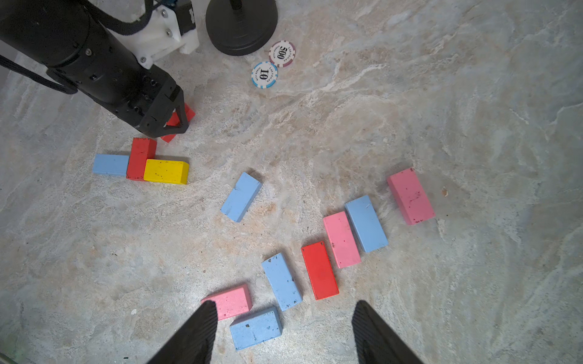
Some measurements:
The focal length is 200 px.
Counting only the direction the gripper points, the flat red block located at (x=319, y=270) is ahead of the jaw tips by 122 mm.
Before approaching the microphone stand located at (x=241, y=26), the arm must first move 65 mm left and 157 mm up.
The side-to-side move that centers the gripper on the crosswise red block located at (x=140, y=158) is 217 mm left.
The off-center distance of the lone blue block located at (x=241, y=197) from the gripper centerline is 58 mm left.
Of the light blue block located at (x=110, y=164) and the yellow block located at (x=165, y=171), the fingers are closer to the yellow block.
The approach depth from the fingertips to the crosswise red block located at (x=140, y=158) is about 232 mm.
